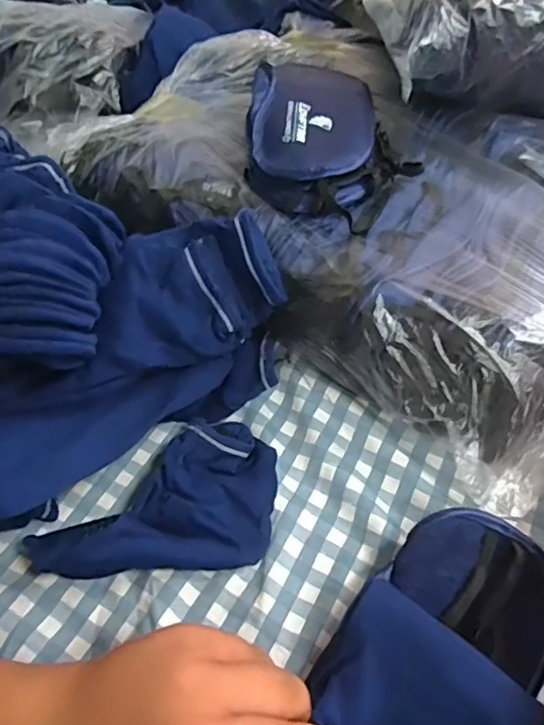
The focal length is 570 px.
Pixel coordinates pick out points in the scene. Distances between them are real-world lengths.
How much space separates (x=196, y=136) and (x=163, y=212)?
71 mm

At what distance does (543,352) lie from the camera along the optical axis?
1.083 feet

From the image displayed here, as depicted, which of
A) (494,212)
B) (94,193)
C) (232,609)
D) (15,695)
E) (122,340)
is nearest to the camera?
(15,695)

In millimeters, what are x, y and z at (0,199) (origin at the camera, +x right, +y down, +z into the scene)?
(-158, -94, 330)

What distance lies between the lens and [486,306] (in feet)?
1.111

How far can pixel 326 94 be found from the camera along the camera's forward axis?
42.2 cm

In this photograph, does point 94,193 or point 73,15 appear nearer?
point 94,193

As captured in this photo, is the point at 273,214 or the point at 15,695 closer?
the point at 15,695

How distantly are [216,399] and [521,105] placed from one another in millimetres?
336

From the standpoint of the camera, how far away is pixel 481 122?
0.469 meters

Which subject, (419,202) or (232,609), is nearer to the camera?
(232,609)

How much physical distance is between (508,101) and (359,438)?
0.299 meters

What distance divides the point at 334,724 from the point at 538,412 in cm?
19.9

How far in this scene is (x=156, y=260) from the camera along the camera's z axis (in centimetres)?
37.4

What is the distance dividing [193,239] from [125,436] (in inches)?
5.31

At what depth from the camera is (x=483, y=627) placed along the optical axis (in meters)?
0.278

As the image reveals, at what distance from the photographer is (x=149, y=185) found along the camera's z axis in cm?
43.1

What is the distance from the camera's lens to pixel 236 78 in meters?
0.517

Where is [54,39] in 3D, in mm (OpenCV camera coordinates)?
(-221, -327, 577)

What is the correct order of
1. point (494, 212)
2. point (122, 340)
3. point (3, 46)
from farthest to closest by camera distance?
1. point (3, 46)
2. point (494, 212)
3. point (122, 340)

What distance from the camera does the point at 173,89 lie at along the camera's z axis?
20.18 inches

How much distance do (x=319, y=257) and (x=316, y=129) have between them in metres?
0.096

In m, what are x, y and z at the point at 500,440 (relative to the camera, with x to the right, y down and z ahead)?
(0.131, 0.045, 0.327)
